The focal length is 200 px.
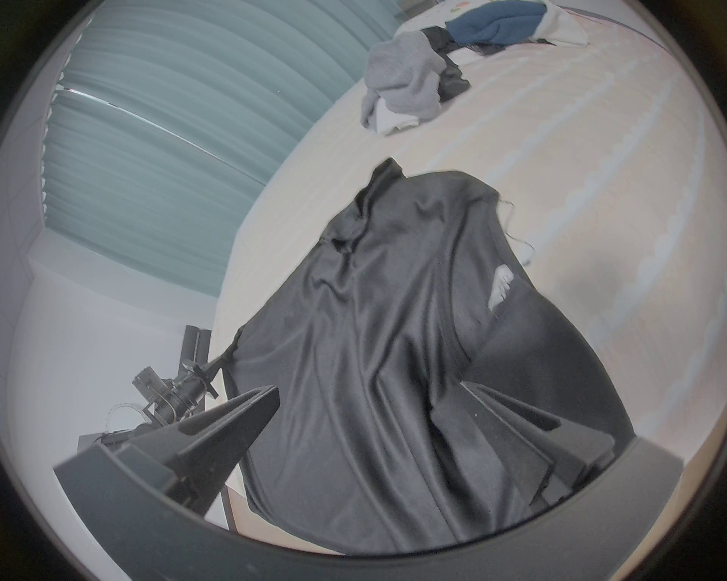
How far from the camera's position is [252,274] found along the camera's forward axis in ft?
1.834

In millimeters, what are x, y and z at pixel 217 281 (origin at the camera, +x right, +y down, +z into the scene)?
(-1732, -98, 2004)

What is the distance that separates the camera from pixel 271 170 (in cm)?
124.6

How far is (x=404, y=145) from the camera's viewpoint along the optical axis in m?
0.256

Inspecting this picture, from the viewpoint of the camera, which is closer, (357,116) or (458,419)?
(458,419)

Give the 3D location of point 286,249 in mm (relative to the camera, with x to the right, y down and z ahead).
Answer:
(-170, -92, 416)

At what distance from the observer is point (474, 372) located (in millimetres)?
120

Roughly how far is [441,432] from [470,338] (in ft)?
0.243

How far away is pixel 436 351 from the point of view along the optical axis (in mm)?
142

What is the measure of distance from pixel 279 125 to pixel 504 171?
147.9 cm

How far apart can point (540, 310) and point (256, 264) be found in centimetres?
64.9

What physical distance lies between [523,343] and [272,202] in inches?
34.71

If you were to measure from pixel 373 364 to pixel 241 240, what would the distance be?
1119 mm

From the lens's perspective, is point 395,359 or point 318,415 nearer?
point 395,359

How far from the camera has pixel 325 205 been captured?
354mm

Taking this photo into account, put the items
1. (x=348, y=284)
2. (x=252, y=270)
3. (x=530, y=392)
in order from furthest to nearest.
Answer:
(x=252, y=270) → (x=348, y=284) → (x=530, y=392)

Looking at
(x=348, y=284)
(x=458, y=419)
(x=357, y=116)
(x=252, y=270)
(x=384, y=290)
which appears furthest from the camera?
(x=252, y=270)

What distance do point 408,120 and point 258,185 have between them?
1497 millimetres

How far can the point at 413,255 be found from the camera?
18.5cm

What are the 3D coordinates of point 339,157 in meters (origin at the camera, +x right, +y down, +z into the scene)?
(-0.052, -0.306, 0.399)

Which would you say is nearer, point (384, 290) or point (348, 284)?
point (384, 290)

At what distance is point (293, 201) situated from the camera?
50.9cm

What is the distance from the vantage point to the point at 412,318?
166 mm
